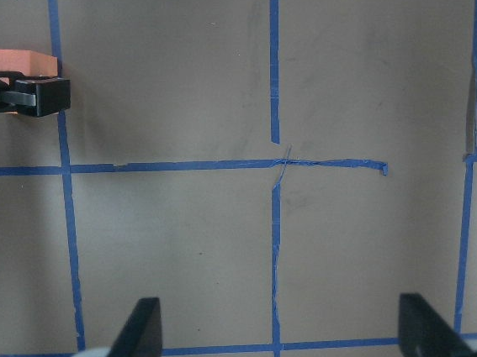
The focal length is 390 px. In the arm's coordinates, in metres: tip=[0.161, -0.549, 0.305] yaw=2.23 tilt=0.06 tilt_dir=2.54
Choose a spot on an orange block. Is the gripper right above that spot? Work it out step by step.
Orange block: pixel (29, 62)
Spot straight below the gripper: (246, 190)
Offset right in the image ≈ -0.209 m
Offset up in the image ≈ 0.142 m
Image right, in the arm's axes = (cos(yaw), sin(yaw)) = (cos(2.23), sin(2.23)) = (-0.612, 0.790)
Image up, in the arm's axes = (-sin(yaw), cos(yaw)) = (-0.790, -0.612)
Move = offset right × image right + offset up × image up = -0.209 × (-0.612, 0.790) + 0.142 × (-0.790, -0.612) = (0.016, -0.252) m
Target = tip + move = (0.161, -0.549) + (0.016, -0.252) = (0.177, -0.801) m
Distance to move = √(0.016² + (-0.252)²) = 0.253 m
Lined up (within 0.02 m)? 0.253 ≥ 0.02, so no
